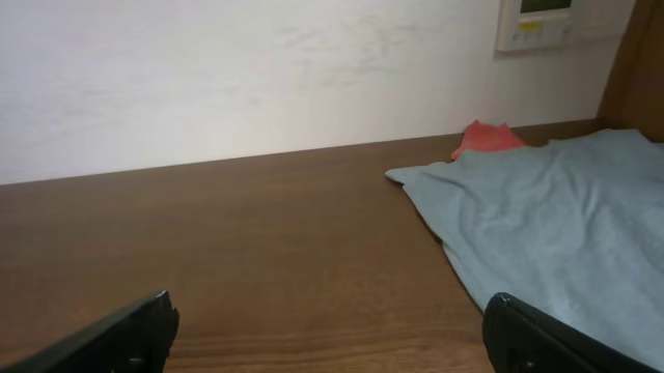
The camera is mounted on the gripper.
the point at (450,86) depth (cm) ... 59.3
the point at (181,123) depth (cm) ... 59.0
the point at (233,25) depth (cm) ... 52.3
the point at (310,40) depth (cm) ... 54.1
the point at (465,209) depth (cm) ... 39.9
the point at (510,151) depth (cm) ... 52.9
